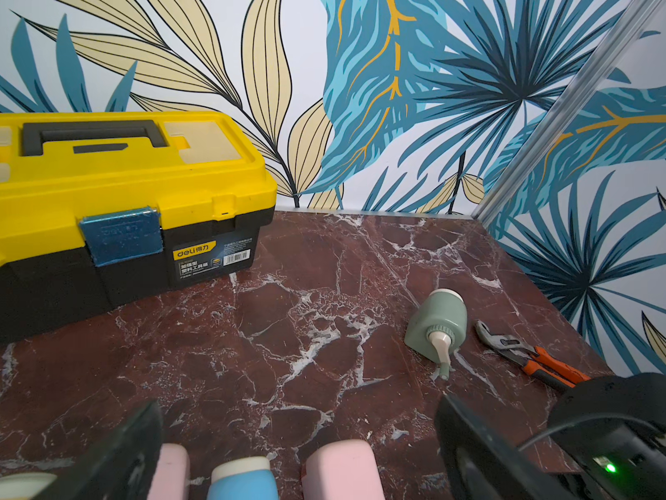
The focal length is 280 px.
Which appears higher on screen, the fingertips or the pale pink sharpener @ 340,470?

the fingertips

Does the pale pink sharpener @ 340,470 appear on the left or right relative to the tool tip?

right

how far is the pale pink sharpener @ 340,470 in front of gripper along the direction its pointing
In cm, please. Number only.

7.1

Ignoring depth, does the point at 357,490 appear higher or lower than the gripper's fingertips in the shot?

lower

